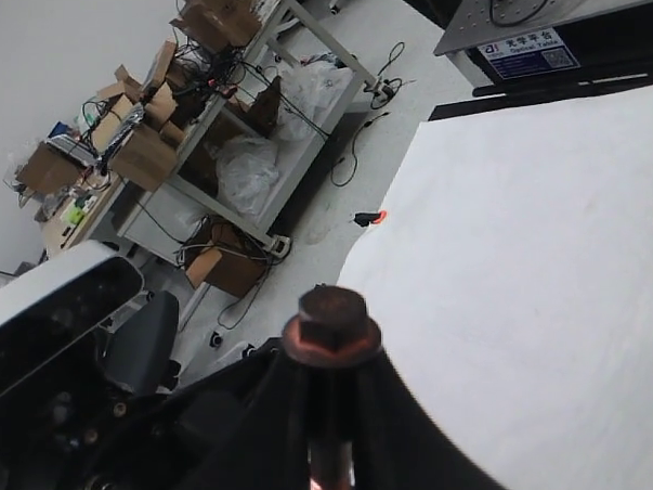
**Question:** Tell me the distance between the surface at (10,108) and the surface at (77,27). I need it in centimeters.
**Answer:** 59.4 cm

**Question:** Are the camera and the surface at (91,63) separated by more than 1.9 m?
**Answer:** yes

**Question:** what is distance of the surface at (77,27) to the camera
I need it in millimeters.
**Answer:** 3031 mm

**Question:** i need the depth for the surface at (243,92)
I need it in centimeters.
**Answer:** 233.5 cm

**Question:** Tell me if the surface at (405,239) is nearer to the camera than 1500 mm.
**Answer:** yes

